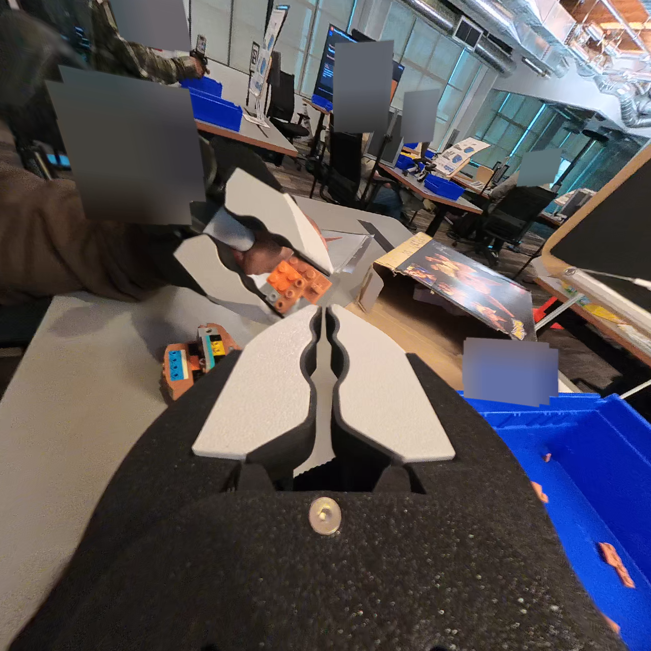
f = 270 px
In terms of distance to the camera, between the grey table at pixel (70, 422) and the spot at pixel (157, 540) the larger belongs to the grey table at pixel (70, 422).
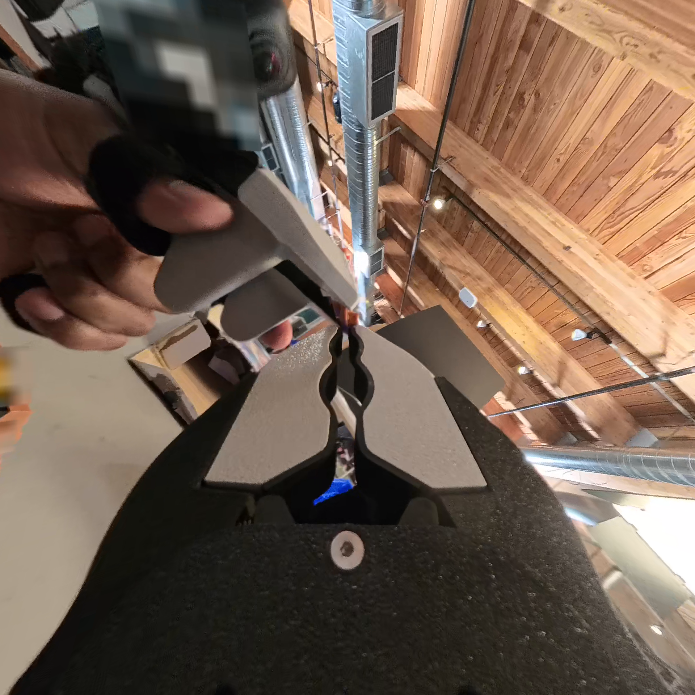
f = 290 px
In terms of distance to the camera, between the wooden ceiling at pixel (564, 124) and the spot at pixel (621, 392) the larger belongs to the spot at pixel (621, 392).
